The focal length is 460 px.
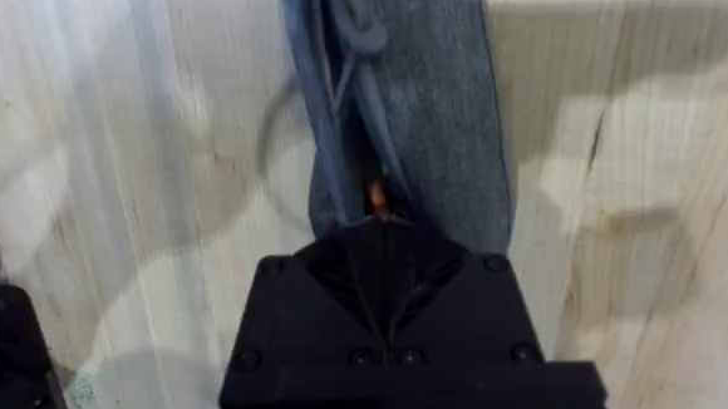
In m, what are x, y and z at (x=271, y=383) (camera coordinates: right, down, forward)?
(-0.022, 0.043, 0.112)

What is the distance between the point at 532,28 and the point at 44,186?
319 millimetres

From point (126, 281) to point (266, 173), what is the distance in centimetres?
14.6

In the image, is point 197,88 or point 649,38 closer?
point 649,38

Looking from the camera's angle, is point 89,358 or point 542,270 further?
point 89,358

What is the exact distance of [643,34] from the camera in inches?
8.04

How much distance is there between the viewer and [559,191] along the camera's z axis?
24.1 centimetres

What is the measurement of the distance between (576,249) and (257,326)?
7.42 inches

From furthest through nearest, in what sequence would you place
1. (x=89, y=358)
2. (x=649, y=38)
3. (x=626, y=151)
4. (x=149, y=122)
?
1. (x=89, y=358)
2. (x=149, y=122)
3. (x=626, y=151)
4. (x=649, y=38)

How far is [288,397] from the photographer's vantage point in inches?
4.20

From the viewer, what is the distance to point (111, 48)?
0.871 feet

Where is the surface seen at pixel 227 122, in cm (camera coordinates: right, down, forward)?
(-7.8, -4.8, 26.8)

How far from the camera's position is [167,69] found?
10.34 inches

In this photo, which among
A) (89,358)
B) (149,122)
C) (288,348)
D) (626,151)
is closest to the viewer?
(288,348)

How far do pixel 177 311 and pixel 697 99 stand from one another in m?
0.340

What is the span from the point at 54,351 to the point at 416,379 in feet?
1.269

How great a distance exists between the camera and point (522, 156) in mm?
238

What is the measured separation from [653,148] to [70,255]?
1.231ft

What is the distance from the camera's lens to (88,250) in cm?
33.0

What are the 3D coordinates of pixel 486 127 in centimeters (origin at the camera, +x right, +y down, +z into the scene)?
(5.4, -3.4, 19.9)

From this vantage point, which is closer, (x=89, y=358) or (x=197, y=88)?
(x=197, y=88)

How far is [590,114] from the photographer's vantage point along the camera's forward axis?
8.77 inches

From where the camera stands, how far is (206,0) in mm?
243
